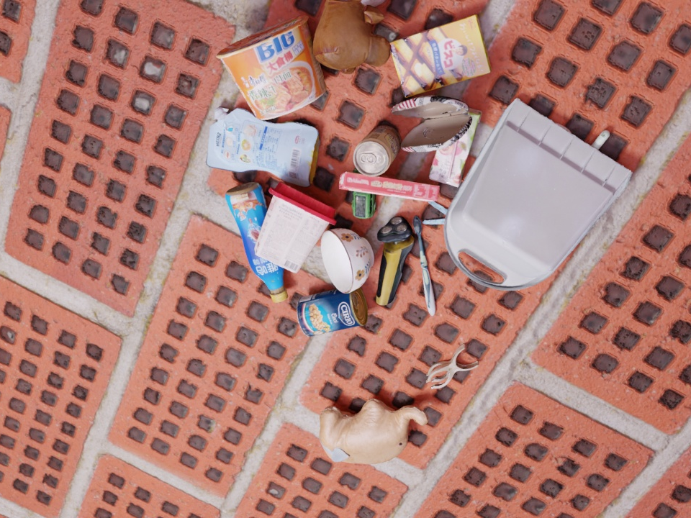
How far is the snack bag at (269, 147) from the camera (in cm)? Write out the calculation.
Edge pixels: (208, 136), (316, 158)
Physical size ≈ 18.6 cm
Size in pixels = √((316 − 208)² + (158 − 136)²) = 110 px
Focal length ≈ 660 px
Depth = focal length × physical size ÷ size in pixels = 660 × 18.6 ÷ 110 = 111.6 cm
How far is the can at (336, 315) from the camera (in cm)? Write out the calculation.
Edge pixels: (297, 317), (366, 303)
Physical size ≈ 12.7 cm
Size in pixels = √((366 − 297)² + (317 − 303)²) = 70 px
Depth = focal length × physical size ÷ size in pixels = 660 × 12.7 ÷ 70 = 119.7 cm
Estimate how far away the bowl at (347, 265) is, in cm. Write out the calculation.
Edge pixels: (346, 228), (346, 293)
Physical size ≈ 11.2 cm
Size in pixels = 293 − 228 = 65 px
Depth = focal length × physical size ÷ size in pixels = 660 × 11.2 ÷ 65 = 113.7 cm
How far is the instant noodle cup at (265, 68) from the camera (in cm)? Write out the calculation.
Edge pixels: (217, 57), (307, 22)
Physical size ≈ 14.7 cm
Size in pixels = √((307 − 217)² + (57 − 22)²) = 97 px
Depth = focal length × physical size ÷ size in pixels = 660 × 14.7 ÷ 97 = 100.0 cm
